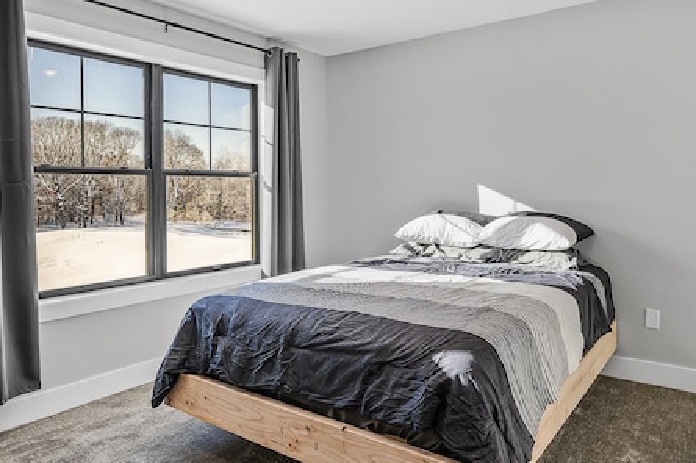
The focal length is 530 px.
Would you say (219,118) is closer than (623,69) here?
No

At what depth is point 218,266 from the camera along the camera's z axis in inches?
157

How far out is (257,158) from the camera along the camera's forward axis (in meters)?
4.24

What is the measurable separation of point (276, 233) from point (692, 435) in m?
2.88

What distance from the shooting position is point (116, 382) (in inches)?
131

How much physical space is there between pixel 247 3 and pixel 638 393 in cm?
335

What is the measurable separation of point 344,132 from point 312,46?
771 millimetres

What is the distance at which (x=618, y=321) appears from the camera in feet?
10.8

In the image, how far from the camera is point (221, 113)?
13.2ft

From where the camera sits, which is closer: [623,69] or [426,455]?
[426,455]

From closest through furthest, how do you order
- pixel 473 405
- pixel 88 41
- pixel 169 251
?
1. pixel 473 405
2. pixel 88 41
3. pixel 169 251

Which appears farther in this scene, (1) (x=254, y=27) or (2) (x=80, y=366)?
(1) (x=254, y=27)

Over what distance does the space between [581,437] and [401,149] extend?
2461mm

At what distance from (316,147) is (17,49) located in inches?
95.2

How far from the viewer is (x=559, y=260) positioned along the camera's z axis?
304 centimetres

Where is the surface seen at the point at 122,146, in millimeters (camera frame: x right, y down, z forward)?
(-1408, -543, 3407)

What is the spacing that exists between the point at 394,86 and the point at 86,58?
2200 millimetres

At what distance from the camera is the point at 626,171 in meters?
3.16

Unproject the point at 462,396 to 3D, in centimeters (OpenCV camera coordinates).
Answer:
(36, 51, 169)

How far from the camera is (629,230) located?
3.18 meters

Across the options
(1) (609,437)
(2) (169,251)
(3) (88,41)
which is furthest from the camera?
(2) (169,251)

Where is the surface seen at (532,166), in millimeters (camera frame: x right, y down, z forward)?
(1259, -444, 3537)

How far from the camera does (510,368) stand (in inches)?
73.0
